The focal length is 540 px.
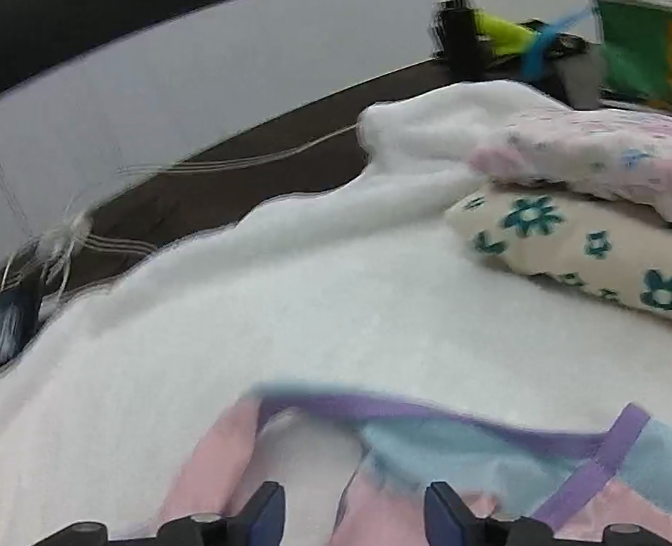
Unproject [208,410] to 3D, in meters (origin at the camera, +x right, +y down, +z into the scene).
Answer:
(-0.069, 0.072, 0.279)

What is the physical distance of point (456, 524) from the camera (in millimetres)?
93

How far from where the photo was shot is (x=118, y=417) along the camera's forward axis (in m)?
0.293

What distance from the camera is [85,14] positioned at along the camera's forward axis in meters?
1.564

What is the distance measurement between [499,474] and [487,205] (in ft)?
0.549

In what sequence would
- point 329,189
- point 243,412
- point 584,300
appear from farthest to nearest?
point 329,189, point 584,300, point 243,412

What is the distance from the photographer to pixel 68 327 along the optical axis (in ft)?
1.234

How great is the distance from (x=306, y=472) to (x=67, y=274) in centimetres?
37.1

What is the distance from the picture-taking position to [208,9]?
1.816 m

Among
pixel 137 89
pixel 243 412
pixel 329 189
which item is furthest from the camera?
pixel 137 89

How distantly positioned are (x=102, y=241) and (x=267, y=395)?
377mm

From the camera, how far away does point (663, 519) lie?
0.521 feet

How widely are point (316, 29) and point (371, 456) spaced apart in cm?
217.2

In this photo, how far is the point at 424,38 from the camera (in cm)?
240.2

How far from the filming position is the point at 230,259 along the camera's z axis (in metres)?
0.397

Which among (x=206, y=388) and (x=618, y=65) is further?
(x=618, y=65)

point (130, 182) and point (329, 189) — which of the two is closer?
point (329, 189)

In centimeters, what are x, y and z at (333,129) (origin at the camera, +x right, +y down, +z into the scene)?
(-0.4, -17.9, 66.0)

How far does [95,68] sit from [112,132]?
0.244 m

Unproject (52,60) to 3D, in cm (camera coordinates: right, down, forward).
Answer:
(-93.4, -74.5, 155.5)

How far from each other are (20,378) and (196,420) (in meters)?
0.168

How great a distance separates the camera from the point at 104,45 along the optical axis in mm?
1644

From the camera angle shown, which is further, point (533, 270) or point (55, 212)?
point (55, 212)
